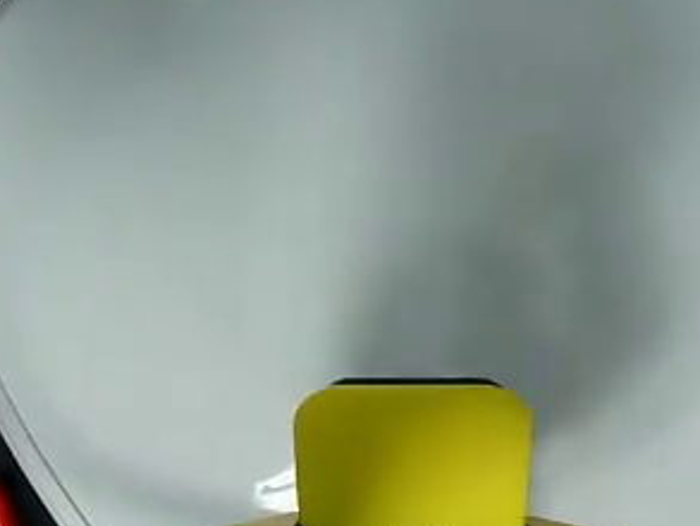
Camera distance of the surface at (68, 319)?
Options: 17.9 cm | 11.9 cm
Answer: 17.9 cm
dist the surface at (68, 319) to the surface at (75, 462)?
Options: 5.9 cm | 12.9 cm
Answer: 5.9 cm
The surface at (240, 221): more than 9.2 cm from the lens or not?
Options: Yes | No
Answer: Yes
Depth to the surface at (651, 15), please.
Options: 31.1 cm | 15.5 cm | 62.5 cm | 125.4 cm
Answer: 15.5 cm
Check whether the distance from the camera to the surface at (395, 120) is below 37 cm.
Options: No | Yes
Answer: Yes
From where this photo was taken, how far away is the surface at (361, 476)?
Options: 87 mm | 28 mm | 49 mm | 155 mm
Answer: 87 mm
